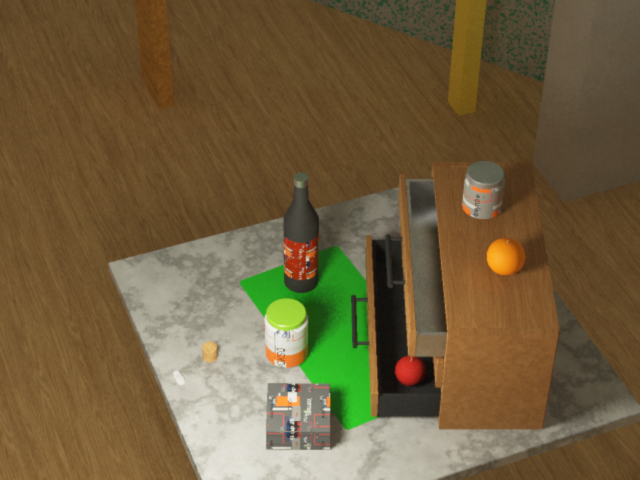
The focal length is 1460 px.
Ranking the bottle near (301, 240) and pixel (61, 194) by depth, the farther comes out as pixel (61, 194).
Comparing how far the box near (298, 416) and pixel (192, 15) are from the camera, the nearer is the box near (298, 416).
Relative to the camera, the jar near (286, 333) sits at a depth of 3.0 m.
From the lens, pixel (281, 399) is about 2.9 m away.
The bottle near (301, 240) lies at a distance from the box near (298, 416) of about 0.4 m.
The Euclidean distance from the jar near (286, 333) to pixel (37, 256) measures 1.9 m.
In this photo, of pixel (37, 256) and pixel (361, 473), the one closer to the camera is pixel (361, 473).
